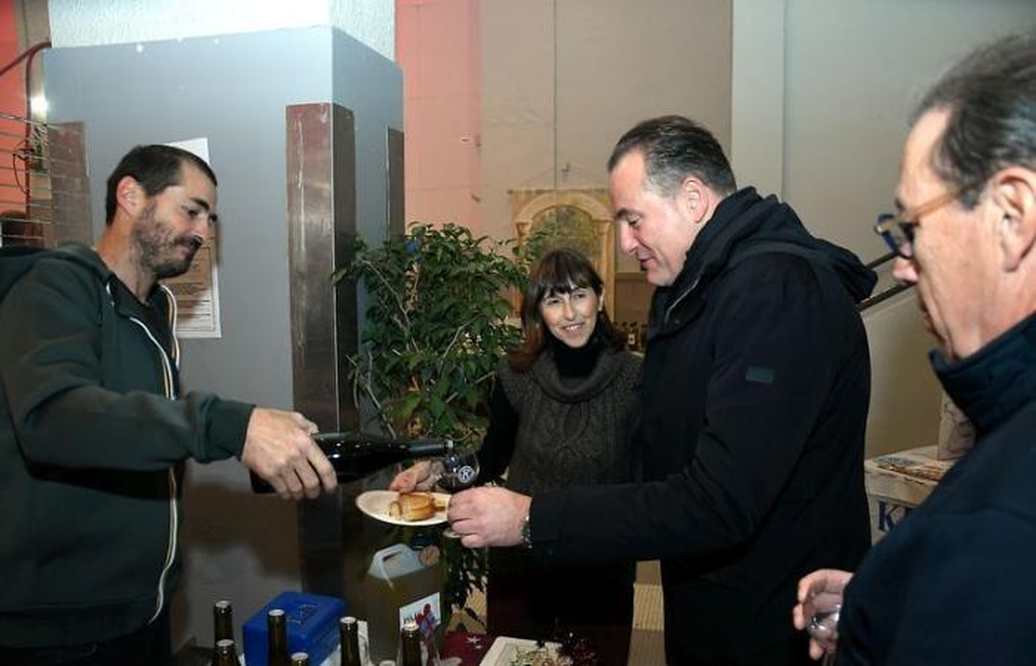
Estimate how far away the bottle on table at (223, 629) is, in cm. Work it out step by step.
Opposite edges: (225, 600), (225, 665)
Actual size ~ 14.4 cm
Size in the image = 665 - 600 = 65 px
Focal length ~ 750 px
Distance = focal length * actual size / size in the image = 750 * 14.4 / 65 = 166.2 cm
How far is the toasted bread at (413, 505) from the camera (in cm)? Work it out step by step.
Opposite edges: (389, 508), (437, 508)
Actual size ~ 12.4 cm
Size in the image = 437 - 389 = 48 px
Distance = focal length * actual size / size in the image = 750 * 12.4 / 48 = 193.8 cm
